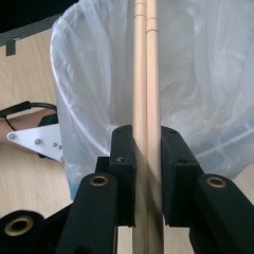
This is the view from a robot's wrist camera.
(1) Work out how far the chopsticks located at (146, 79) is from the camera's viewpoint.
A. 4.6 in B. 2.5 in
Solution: A
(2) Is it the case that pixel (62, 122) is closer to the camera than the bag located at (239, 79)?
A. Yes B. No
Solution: A
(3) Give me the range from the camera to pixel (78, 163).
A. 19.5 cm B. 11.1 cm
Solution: A
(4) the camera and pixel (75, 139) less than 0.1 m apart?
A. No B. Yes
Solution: A
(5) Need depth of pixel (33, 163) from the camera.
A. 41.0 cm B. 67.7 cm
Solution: A
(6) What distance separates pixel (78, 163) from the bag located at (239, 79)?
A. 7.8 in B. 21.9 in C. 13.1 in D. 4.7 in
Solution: A
